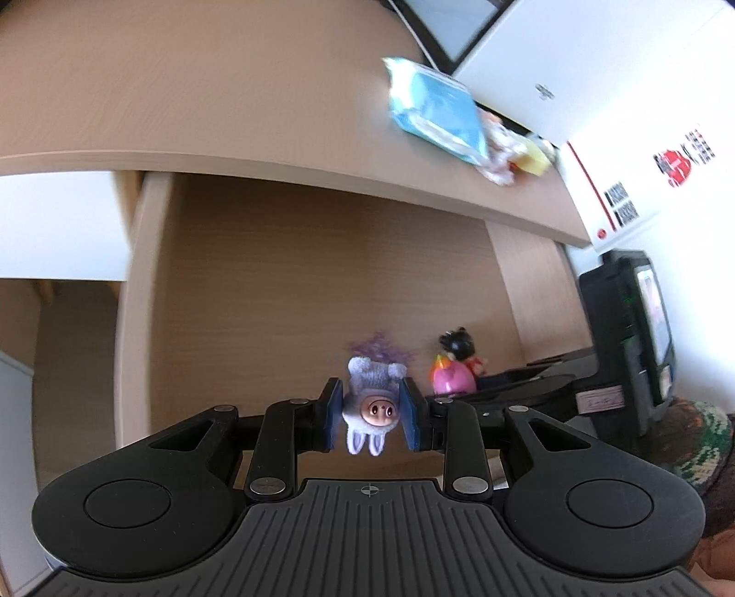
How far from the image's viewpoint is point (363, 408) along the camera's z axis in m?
0.133

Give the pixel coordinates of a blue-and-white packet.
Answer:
(437, 110)

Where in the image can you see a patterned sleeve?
(703,441)

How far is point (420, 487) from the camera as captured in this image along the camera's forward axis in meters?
0.060

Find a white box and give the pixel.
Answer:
(593, 69)

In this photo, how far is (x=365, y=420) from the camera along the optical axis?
0.132m

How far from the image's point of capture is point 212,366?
0.230 metres

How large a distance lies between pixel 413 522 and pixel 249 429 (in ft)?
0.190

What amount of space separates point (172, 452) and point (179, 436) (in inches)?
0.44

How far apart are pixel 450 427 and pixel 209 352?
0.202 metres

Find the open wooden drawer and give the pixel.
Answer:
(276, 285)

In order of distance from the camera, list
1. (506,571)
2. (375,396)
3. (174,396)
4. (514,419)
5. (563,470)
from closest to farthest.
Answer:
(506,571) → (563,470) → (514,419) → (375,396) → (174,396)

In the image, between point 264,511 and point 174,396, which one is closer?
point 264,511

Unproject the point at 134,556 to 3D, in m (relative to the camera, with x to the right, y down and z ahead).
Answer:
(-0.039, 0.041, 0.035)

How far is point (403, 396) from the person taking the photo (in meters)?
0.129

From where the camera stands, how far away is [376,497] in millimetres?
57

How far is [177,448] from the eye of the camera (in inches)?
2.82

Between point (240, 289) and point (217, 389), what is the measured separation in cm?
8.2

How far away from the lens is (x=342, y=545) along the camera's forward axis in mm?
45

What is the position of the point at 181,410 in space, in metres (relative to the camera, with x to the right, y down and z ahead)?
(-0.133, 0.073, 0.207)

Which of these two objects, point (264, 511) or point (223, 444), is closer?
point (264, 511)
